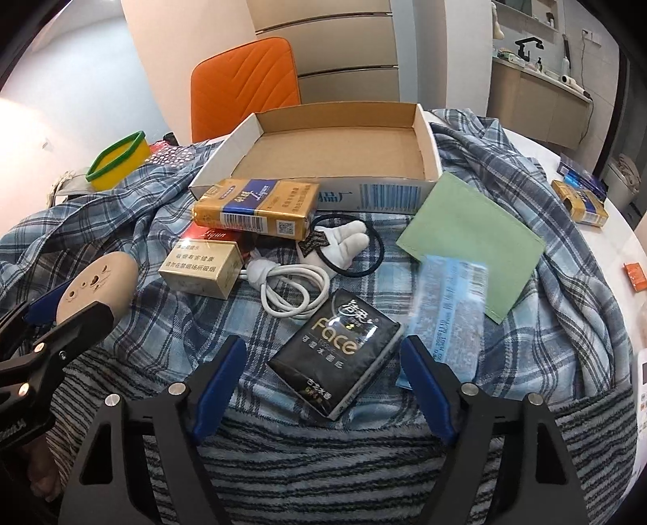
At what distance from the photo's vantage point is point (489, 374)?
113 mm

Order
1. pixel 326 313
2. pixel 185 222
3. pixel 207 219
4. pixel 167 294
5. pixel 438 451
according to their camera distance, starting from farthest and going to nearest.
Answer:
pixel 185 222 → pixel 167 294 → pixel 207 219 → pixel 326 313 → pixel 438 451

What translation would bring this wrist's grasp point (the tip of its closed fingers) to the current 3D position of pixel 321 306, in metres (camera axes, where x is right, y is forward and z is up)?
(-0.002, 0.015, 0.016)

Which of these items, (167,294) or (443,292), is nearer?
(443,292)

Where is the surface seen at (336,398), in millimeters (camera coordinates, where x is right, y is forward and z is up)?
(6, 109, -61)

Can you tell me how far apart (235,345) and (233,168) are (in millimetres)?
262

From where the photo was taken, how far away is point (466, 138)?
0.212 meters

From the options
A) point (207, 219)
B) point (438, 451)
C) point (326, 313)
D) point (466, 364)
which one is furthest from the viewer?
point (207, 219)

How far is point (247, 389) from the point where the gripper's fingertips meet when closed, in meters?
0.057

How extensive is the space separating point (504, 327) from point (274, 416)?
0.158 meters

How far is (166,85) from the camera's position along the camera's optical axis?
1.042 m

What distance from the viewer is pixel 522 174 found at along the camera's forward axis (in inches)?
6.56

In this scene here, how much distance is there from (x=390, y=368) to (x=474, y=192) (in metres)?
0.134

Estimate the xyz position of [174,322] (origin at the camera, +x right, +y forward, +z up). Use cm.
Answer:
(-11.8, 16.9, -4.0)

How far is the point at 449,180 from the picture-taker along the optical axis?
0.156 meters

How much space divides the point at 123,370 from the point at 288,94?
598mm

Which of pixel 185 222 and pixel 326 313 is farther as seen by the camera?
pixel 185 222

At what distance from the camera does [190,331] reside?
0.156m

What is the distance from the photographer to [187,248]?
0.166 m

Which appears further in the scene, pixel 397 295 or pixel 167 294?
pixel 167 294

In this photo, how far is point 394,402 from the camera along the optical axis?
12.1 cm

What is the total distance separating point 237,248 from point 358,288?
90mm

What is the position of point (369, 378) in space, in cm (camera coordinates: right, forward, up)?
(2.5, 12.4, -5.7)

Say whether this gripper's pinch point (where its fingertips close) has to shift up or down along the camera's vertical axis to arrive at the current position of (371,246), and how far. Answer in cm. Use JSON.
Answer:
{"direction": "up", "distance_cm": 5.6}

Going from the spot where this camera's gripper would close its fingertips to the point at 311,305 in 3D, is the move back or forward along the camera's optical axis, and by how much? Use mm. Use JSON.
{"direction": "forward", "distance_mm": 19}

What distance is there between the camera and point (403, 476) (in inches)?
2.79

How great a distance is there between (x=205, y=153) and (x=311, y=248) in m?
0.324
